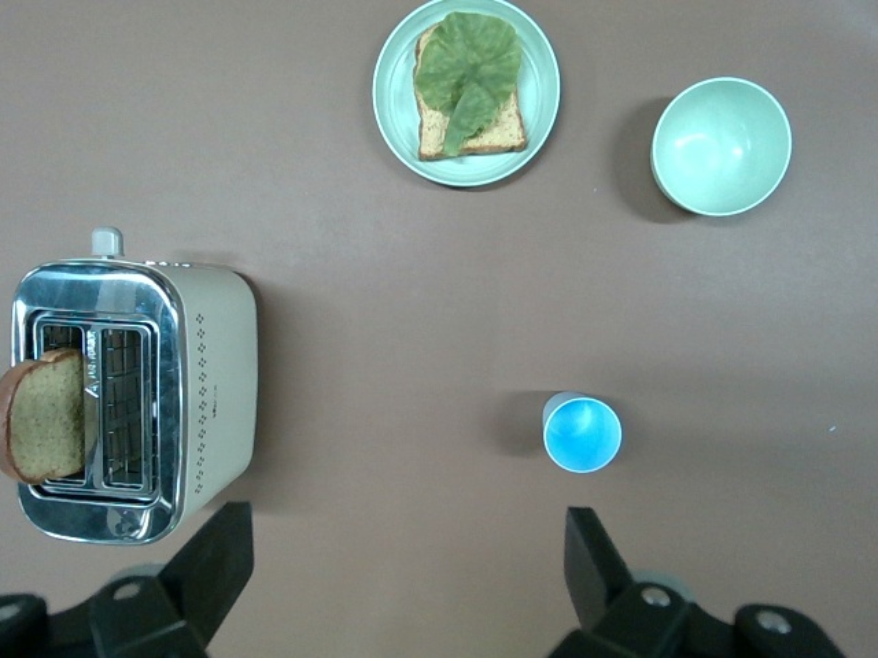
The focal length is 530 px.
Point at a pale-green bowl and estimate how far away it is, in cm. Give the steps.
Pixel: (720, 144)
Edge pixels: (650, 146), (792, 146)
Size in pixels = 792 - 650 = 142 px
True size ≈ 13.8 cm
Depth = focal length * true size / size in pixels = 530 * 13.8 / 142 = 51.5 cm
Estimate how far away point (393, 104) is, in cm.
58.0
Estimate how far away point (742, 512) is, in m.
0.61
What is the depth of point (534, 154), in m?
0.59
